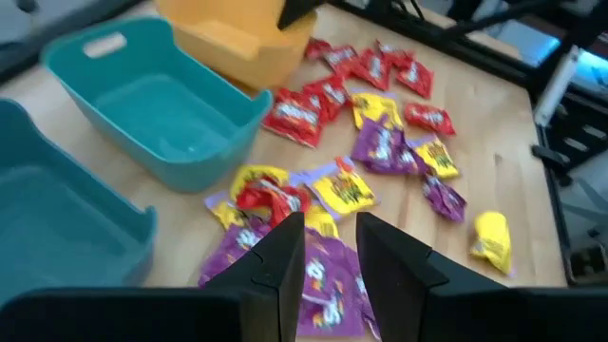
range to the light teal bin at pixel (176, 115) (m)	0.38
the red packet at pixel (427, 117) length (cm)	8
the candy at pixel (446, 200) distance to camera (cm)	40
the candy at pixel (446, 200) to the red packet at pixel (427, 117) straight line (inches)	6
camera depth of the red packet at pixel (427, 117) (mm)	489
